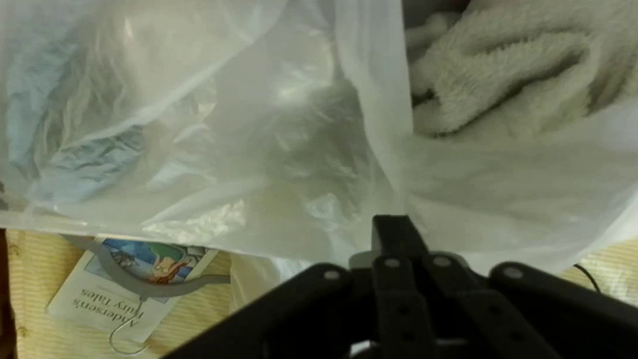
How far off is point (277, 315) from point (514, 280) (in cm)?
6.4

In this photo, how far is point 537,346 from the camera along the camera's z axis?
0.278 ft

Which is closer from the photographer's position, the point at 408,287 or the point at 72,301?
the point at 408,287

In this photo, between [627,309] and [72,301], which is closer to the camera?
[627,309]

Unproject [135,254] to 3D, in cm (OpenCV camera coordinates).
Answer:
(-21.6, 8.8, 50.7)

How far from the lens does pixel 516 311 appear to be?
0.317 feet

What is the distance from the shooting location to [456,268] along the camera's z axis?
125mm

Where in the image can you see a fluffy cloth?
[515, 64]

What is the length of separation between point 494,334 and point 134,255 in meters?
0.492

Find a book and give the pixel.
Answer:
(107, 307)

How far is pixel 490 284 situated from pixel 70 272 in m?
0.522

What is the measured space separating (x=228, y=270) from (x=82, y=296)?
17.5 centimetres

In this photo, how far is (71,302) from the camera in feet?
1.695

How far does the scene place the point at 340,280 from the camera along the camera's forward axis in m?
0.117

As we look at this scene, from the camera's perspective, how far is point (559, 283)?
0.379 ft

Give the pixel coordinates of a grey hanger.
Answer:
[126,279]

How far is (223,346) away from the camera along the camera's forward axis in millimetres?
91

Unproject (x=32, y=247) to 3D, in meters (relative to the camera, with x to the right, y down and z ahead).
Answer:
(-0.335, 0.079, 0.503)

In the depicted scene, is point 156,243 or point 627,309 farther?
point 156,243

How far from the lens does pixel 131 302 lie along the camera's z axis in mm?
526
